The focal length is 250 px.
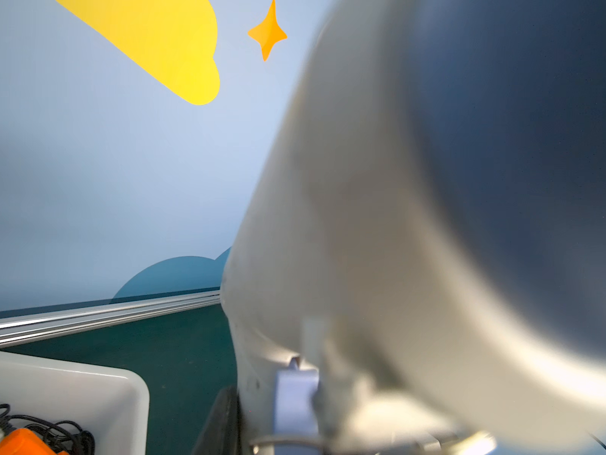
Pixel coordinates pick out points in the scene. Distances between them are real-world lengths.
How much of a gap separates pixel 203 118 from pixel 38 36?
20.3cm

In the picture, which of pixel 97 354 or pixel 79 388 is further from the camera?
pixel 97 354

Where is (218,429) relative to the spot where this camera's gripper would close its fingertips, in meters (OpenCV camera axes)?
(-0.014, -0.008, -0.030)

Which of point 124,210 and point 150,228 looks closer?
point 124,210

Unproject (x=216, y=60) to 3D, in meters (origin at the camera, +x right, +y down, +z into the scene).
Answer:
(-0.128, -0.226, 0.377)

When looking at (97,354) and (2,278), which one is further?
(97,354)

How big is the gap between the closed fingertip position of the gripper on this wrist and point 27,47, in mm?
354

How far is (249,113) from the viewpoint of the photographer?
1.573 ft

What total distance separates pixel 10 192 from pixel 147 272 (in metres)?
0.29

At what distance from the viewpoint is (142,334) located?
0.55m

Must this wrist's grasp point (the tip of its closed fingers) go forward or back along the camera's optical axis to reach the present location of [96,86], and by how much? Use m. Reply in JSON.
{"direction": "forward", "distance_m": 0.191}

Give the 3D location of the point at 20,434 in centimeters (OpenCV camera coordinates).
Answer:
(-33.7, 22.9, 25.9)

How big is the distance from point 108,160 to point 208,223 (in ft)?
0.86

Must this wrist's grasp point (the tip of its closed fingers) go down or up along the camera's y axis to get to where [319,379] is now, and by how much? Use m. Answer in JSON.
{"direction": "up", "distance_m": 0.024}

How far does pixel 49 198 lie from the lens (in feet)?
1.03

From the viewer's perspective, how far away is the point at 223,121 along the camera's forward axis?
1.463 feet

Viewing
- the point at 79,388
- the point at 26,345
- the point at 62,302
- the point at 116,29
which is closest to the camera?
the point at 116,29

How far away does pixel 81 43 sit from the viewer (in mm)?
254

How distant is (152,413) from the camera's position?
44.4cm

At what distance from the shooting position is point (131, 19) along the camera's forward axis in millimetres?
277

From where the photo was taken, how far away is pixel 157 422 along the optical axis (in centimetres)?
44.1

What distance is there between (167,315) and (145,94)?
523 mm

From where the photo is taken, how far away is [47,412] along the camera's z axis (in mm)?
313

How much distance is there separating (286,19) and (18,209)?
45.4cm

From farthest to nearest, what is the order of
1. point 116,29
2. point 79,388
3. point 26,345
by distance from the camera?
point 26,345
point 79,388
point 116,29

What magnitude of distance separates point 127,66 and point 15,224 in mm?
240

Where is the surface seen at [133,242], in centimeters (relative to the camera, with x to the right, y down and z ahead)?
(-32.7, 2.8, 46.1)
